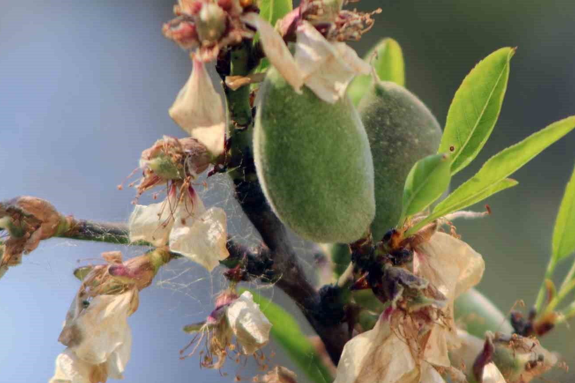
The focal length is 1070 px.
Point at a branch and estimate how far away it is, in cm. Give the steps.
Location: (265, 216)
Endpoints: (220, 61), (336, 362)
Size in pixels = √((336 − 220)² + (362 − 61)²) = 323 px
Physical size ≈ 4.5 cm
Distance from the camera = focal length × physical size / size in pixels = 1070 × 4.5 / 323 = 14.9 cm
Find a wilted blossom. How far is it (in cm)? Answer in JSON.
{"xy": [102, 321], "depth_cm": 14.2}
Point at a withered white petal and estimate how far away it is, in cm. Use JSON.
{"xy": [371, 364], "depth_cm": 13.9}
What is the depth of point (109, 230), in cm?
14.9
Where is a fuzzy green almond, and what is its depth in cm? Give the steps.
Location: (313, 163)
Endpoints: (271, 70), (349, 242)
Size in pixels = √((349 − 271)² + (242 − 70)²) = 189 px
Physical size ≈ 2.4 cm
Distance from the camera = focal length × physical size / size in pixels = 1070 × 2.4 / 189 = 13.6 cm
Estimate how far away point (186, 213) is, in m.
0.142
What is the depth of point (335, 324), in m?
0.157
